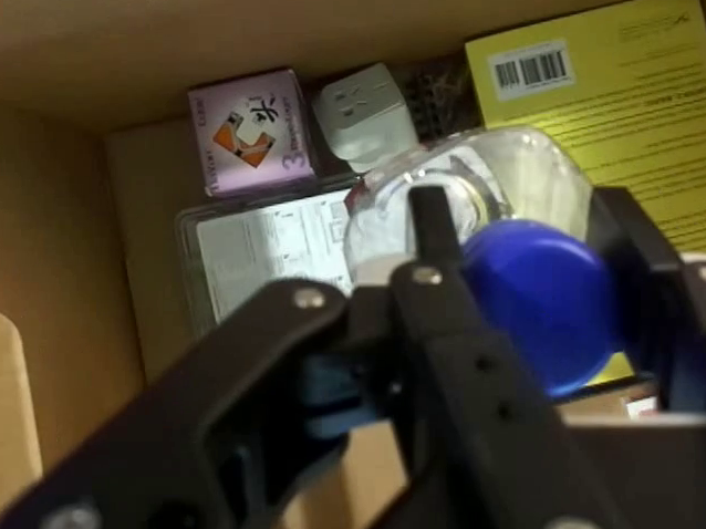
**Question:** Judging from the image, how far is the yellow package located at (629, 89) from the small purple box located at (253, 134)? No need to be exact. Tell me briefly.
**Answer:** I'd say 9 inches.

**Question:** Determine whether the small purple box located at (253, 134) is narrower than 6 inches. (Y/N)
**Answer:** Y

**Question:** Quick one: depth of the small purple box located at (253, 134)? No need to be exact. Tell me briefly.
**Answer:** Its depth is about 18 inches.

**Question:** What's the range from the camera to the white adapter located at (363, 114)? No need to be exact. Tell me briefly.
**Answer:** Its depth is about 18 inches.

